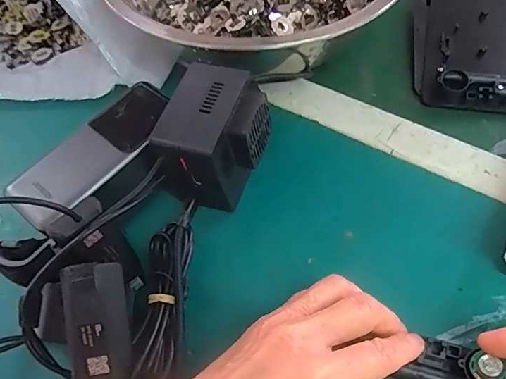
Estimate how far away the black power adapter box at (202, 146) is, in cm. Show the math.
Endpoints: (246, 70), (180, 198)
Actual size ≈ 10.3 cm
Size in pixels = √((246 - 180)² + (198 - 70)²) = 144 px
Focal length ≈ 410 px
Depth = focal length · actual size / size in pixels = 410 · 10.3 / 144 = 29.3 cm
